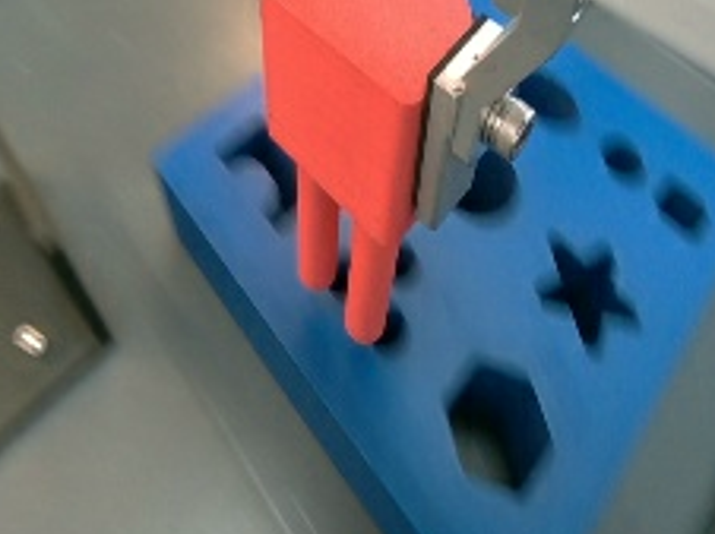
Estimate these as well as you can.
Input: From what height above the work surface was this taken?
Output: 246 millimeters.
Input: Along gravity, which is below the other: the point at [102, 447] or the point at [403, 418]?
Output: The point at [102, 447].
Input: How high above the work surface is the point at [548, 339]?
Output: 50 millimeters.
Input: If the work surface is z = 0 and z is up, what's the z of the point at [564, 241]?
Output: 50 millimeters.
